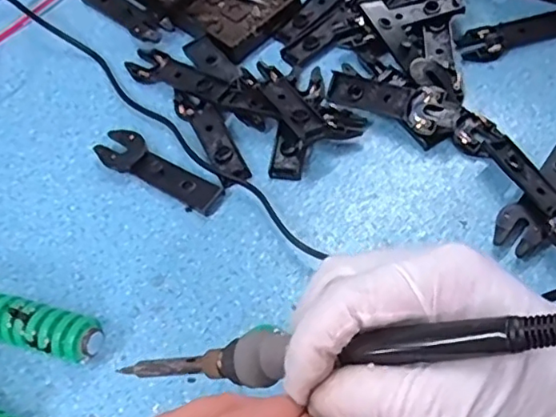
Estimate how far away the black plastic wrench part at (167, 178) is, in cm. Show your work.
Edges: (95, 145), (218, 207)
Real span ≈ 8.9 cm
Apparent span = √((218 − 95)² + (207 − 145)²) = 138 px
Focal length ≈ 580 px
Distance from the camera = focal length × real span ÷ apparent span = 580 × 8.9 ÷ 138 = 37.4 cm
